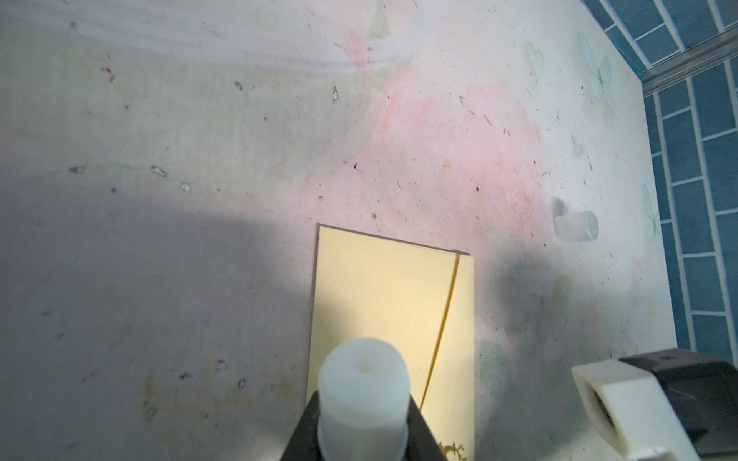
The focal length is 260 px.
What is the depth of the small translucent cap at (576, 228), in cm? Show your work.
True size: about 2.5 cm
Opposite edges: (574, 213), (578, 242)
Size in pixels = sqrt((578 - 574)^2 + (242 - 213)^2) = 29 px
Depth = focal length * true size / size in pixels = 260 * 2.5 / 29 = 22.4 cm
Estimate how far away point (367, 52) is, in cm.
15.2
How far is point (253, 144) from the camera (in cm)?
11.3
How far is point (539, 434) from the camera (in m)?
0.196
